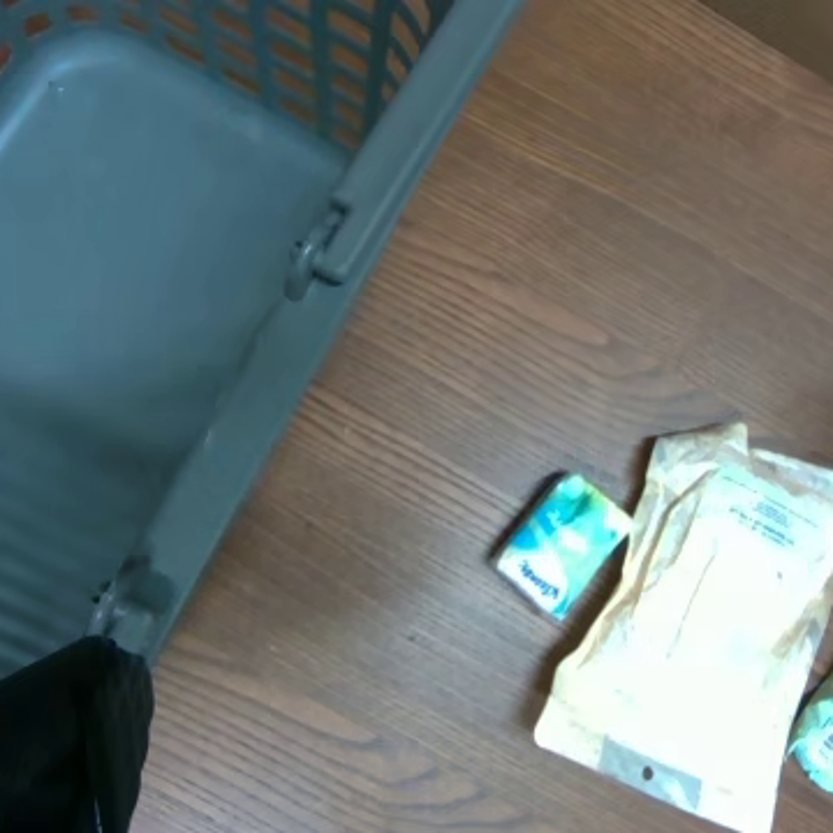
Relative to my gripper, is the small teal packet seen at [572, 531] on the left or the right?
Right.
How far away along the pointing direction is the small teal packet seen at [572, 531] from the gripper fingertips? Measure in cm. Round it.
30 cm.
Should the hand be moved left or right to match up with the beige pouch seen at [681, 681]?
Right.
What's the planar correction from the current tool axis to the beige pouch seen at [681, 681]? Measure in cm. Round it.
Right by 11 cm, down by 26 cm.
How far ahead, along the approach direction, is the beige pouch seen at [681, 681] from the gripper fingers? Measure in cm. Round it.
25 cm.
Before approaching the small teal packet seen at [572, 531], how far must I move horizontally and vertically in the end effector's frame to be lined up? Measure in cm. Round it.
Right by 4 cm, down by 18 cm.
